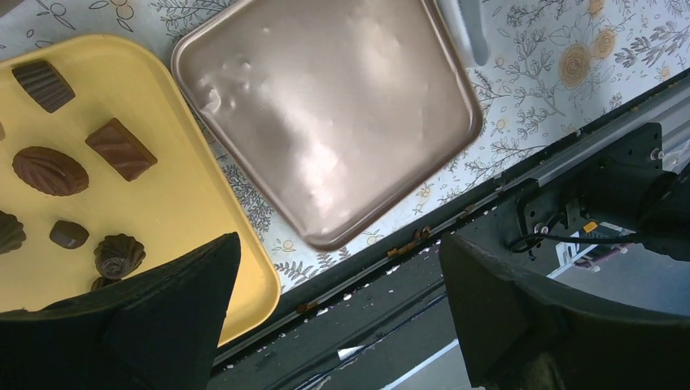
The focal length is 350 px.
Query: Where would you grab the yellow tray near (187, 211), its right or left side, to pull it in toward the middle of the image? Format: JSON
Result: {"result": "right"}
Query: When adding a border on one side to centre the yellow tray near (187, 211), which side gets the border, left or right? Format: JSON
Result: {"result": "left"}
